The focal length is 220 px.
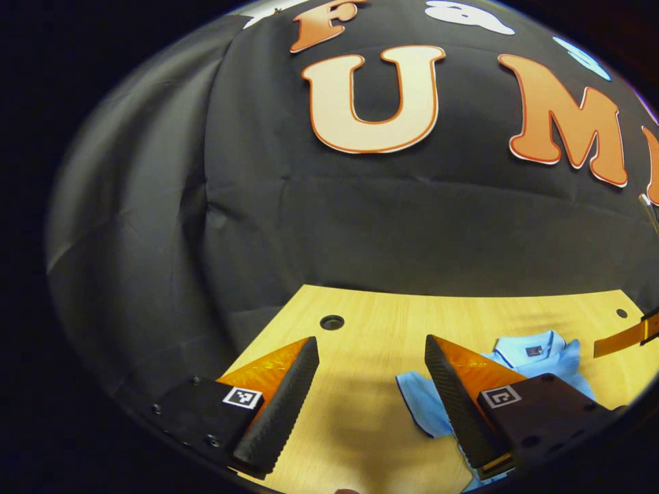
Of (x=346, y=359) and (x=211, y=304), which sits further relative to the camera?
(x=211, y=304)

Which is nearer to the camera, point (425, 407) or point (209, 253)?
point (425, 407)

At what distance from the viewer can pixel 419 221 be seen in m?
0.415

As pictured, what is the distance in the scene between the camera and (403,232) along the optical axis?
44.2cm

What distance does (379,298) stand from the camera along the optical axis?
533 mm

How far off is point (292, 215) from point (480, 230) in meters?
0.435

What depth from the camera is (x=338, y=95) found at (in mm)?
357

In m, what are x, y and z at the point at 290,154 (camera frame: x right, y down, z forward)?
(-0.098, -0.241, 0.463)

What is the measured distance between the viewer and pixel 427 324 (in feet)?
1.358

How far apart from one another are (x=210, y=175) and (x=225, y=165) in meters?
0.056

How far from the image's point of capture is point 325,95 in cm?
36.4

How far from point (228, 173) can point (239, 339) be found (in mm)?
547

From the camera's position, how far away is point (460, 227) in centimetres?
38.5

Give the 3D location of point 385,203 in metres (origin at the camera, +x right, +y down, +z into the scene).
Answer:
(0.112, -0.102, 0.429)

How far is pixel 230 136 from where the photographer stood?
1.510 ft

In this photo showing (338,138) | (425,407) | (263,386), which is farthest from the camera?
(338,138)

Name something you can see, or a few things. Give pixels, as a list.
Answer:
- shirt [551, 361]

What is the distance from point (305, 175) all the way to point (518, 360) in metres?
0.618
